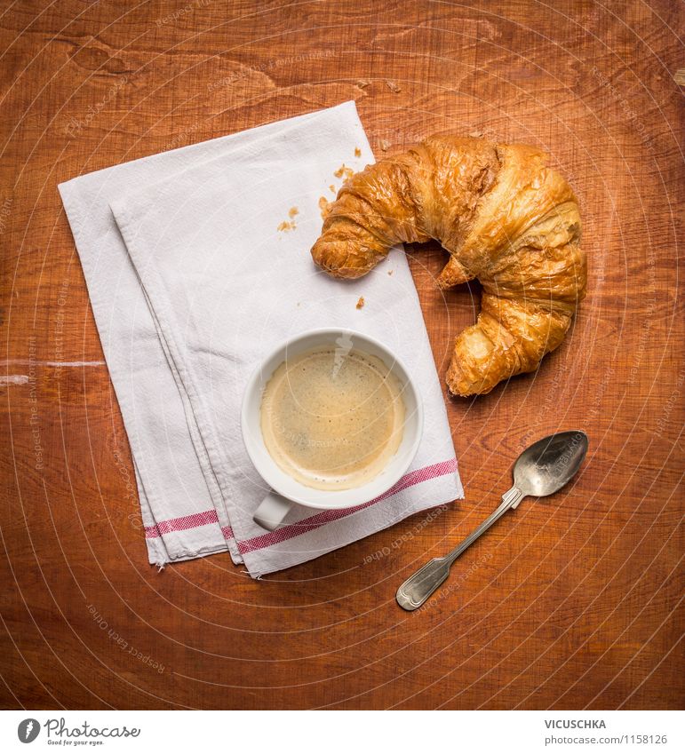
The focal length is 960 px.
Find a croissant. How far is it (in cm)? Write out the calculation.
Location: (480, 242)
Edges: (370, 165), (570, 320)
Size in pixels = √((570 - 370)² + (320 - 165)²) = 253 px
Actual size ≈ 13.2 cm
Depth = focal length · actual size / size in pixels = 960 · 13.2 / 253 = 50.1 cm
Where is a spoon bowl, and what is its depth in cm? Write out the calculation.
Location: (550, 463)
Edges: (518, 488), (585, 434)
Size in pixels = √((585 - 518)² + (488 - 434)²) = 86 px
Actual size ≈ 4.7 cm
Depth = focal length · actual size / size in pixels = 960 · 4.7 / 86 = 52.5 cm
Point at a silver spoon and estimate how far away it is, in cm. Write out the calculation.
Location: (527, 481)
Edges: (401, 606), (582, 432)
Size in pixels = √((582 - 401)² + (606 - 432)²) = 251 px
Actual size ≈ 13.8 cm
Depth = focal length · actual size / size in pixels = 960 · 13.8 / 251 = 52.8 cm
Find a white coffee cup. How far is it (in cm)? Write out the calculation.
Location: (287, 482)
Edges: (260, 525), (381, 344)
Size in pixels = √((381 - 260)² + (525 - 344)²) = 218 px
Actual size ≈ 11.0 cm
Depth = focal length · actual size / size in pixels = 960 · 11.0 / 218 = 48.4 cm
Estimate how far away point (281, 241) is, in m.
0.520
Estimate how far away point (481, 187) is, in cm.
49.6
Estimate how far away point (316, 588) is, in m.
0.525
